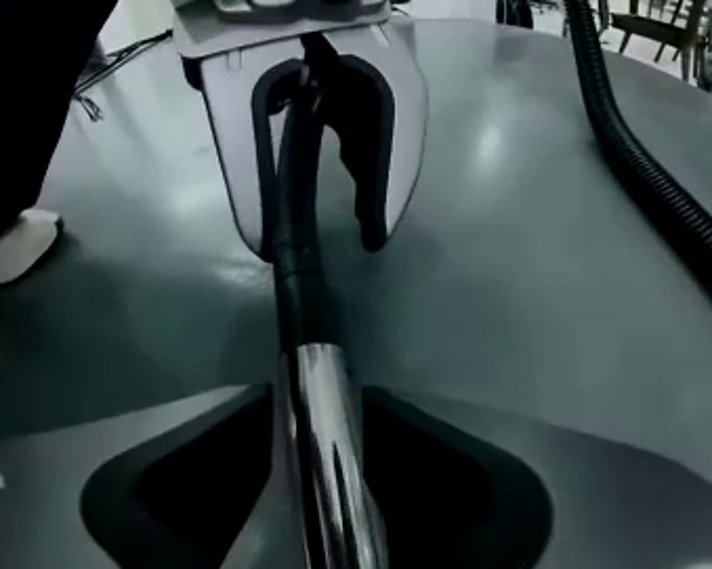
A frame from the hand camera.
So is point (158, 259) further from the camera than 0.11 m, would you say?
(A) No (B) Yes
(B)
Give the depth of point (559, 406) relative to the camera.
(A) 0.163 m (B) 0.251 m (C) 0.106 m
(A)
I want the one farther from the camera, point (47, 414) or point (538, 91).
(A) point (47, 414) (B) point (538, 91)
(B)
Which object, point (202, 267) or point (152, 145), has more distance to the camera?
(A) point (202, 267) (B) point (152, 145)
(B)
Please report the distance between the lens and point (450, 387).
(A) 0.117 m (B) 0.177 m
(B)
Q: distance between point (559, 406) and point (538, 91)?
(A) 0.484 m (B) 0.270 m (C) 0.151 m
(A)
